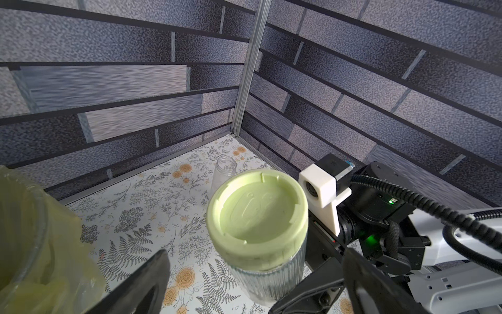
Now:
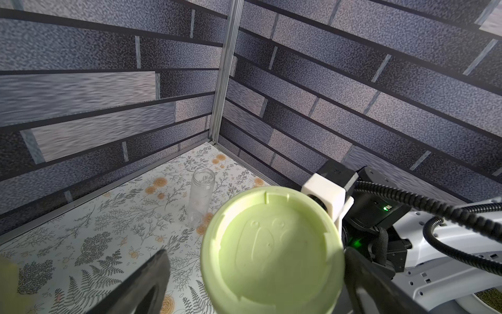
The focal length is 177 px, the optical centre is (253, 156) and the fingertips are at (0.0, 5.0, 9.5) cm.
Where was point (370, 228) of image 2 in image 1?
[380, 221]
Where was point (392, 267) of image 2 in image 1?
[407, 262]
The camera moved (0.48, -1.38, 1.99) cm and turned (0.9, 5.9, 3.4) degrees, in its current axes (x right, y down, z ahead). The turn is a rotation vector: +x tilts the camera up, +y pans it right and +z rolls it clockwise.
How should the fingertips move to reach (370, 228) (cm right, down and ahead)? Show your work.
Same point in image 1: (380, 221)
Lens distortion: small
Without the rotation = (380, 221) rotated by (-0.9, -5.9, -3.4) degrees = (358, 213)
Disparity in y = 213 - 228 = -15 px
Pixels from centre = 213 - 156 = 57 px
Depth = (focal length × move down - pixels from centre × move ahead) / disparity = (177 × (-1.38) - 57 × 1.99) / (-15) = (-244.26 - 113.43) / (-15) = -357.69 / (-15) = 23.8 cm
Right of the camera ≈ 15.8 cm
Down from the camera ≈ 9.1 cm
From the fingertips = (right, down, depth) - fingertips = (15.8, 9.1, 23.8) - (0.0, 5.0, 9.5) = (15.8, 4.1, 14.3) cm
If I closed now, would that point be between the fingertips? no
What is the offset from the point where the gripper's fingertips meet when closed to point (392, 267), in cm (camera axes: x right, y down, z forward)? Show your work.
Same point in image 1: (407, 262)
Lens distortion: small
Without the rotation = (407, 262) rotated by (-0.9, -5.9, -3.4) degrees = (384, 249)
Disparity in y = 249 - 267 = -18 px
Pixels from centre = 249 - 156 = 93 px
Depth = (focal length × move down - pixels from centre × move ahead) / disparity = (177 × (-1.38) - 93 × 1.99) / (-18) = (-244.26 - 185.07) / (-18) = -429.33 / (-18) = 23.9 cm
Right of the camera ≈ 18.9 cm
Down from the camera ≈ 14.2 cm
From the fingertips = (right, down, depth) - fingertips = (18.9, 14.2, 23.9) - (0.0, 5.0, 9.5) = (18.9, 9.2, 14.4) cm
If I closed now, would that point be between the fingertips? no
